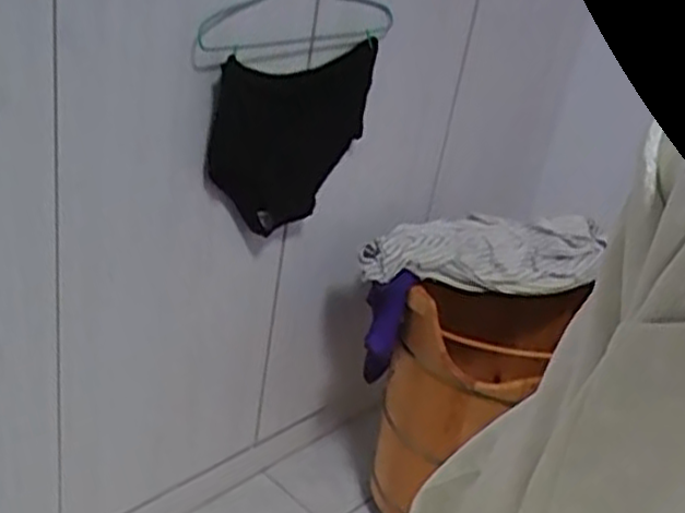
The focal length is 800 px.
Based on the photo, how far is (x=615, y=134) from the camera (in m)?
1.765

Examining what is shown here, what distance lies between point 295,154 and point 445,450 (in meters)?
0.506

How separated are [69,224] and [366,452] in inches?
40.19

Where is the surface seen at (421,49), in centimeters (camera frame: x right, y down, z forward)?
(11.5, -30.4, 118.9)

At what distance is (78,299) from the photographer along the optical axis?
96.2 cm

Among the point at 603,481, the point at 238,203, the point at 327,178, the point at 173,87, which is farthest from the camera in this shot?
the point at 327,178

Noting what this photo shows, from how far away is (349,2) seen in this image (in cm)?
102.7

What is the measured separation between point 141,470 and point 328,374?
0.380 meters

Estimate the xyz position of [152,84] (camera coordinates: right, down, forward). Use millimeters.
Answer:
(-195, -176, 816)

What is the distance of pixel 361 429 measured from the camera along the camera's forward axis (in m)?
1.690

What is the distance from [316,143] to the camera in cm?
109.9

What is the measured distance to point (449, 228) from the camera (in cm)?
123.2

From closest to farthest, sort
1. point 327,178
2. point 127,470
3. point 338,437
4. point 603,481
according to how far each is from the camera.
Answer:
1. point 603,481
2. point 327,178
3. point 127,470
4. point 338,437

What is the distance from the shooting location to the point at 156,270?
106.9cm

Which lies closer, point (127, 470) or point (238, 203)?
point (238, 203)

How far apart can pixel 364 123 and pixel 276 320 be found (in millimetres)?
346

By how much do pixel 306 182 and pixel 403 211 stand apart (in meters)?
0.302

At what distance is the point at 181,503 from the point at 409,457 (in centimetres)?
45.4

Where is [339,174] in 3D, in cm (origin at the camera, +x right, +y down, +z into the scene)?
(-0.5, -12.1, 118.4)

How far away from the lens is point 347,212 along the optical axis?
125.6cm

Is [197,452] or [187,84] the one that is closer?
[187,84]

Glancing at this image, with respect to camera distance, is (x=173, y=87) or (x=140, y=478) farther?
(x=140, y=478)

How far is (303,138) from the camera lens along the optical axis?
1.068 metres
